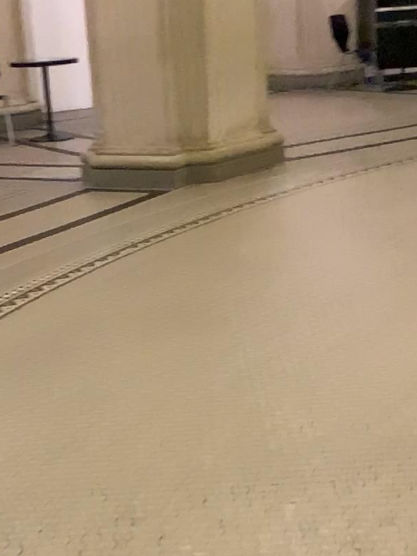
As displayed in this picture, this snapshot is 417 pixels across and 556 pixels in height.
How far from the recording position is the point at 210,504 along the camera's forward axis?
115 inches

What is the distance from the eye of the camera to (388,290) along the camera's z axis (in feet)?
15.9

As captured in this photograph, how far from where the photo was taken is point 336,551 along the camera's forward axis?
264cm

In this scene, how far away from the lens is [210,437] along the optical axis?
337 cm

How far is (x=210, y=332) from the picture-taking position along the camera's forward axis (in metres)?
4.39

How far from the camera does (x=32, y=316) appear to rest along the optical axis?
4.74 metres

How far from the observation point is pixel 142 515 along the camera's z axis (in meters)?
2.88

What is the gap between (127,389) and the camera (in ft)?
12.5

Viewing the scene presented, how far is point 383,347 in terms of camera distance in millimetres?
4093
